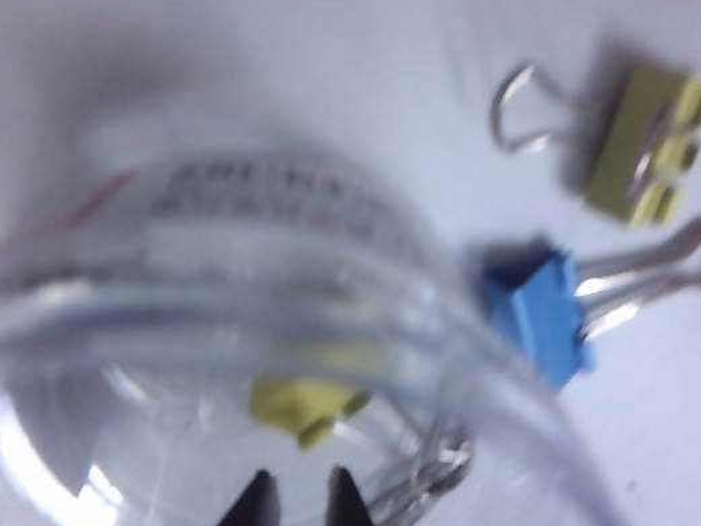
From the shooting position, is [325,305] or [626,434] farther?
[626,434]

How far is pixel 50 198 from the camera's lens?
0.10 metres

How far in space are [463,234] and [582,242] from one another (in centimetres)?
2.3

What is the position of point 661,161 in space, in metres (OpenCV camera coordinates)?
(0.053, -0.018, 0.103)

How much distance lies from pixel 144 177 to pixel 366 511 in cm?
6.3

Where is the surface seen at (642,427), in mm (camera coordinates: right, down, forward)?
(63, 35, 131)

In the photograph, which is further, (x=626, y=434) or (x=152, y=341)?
(x=626, y=434)

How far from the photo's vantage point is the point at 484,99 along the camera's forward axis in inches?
4.02

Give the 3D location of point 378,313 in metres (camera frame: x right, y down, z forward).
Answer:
(0.005, 0.009, 0.107)

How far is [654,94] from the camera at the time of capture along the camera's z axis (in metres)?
0.10

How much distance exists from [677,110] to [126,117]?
88mm

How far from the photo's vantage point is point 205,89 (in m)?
0.10

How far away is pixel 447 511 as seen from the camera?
0.435 ft

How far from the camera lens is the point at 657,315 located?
4.77 inches

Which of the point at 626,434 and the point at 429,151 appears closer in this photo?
the point at 429,151

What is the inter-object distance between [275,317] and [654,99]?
0.07m

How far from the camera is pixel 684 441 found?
0.13 metres

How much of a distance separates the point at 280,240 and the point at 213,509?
2.35 inches

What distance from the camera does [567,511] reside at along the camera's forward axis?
136mm

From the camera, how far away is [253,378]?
0.361ft

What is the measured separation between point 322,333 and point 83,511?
6.0cm
